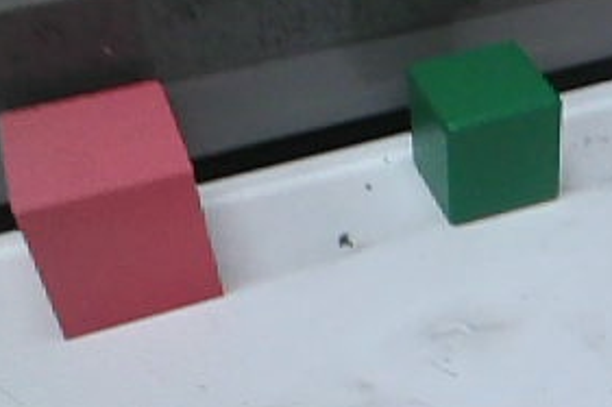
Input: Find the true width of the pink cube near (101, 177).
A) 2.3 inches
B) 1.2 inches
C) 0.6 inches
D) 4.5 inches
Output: A
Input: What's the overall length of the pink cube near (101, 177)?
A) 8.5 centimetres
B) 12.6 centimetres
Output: A
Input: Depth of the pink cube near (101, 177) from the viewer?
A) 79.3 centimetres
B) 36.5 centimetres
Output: B
